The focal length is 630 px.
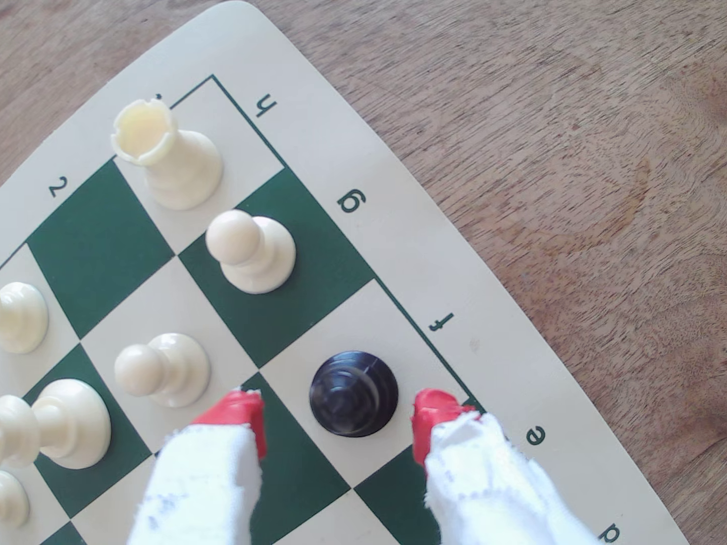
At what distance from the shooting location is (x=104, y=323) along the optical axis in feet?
0.515

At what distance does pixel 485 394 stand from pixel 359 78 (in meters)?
0.091

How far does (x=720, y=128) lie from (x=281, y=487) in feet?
0.543

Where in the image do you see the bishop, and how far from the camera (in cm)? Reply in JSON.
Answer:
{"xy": [354, 394], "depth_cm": 13.6}

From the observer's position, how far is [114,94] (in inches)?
6.64

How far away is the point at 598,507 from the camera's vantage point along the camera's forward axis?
142mm

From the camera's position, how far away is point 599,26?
6.50 inches

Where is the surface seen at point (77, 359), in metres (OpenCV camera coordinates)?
(-0.079, 0.024, 0.156)

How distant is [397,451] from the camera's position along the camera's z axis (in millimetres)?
148

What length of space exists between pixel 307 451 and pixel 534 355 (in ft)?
0.201

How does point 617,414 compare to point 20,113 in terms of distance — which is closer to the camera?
point 617,414

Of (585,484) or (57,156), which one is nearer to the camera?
(585,484)

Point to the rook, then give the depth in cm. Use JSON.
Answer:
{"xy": [164, 153], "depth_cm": 13.2}

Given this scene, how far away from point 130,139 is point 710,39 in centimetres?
18.0

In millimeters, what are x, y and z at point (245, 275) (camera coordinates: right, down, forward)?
(-29, 1, 150)

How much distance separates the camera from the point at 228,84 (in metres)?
0.167

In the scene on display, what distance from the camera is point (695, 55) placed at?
16.2cm

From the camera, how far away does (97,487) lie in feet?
0.491
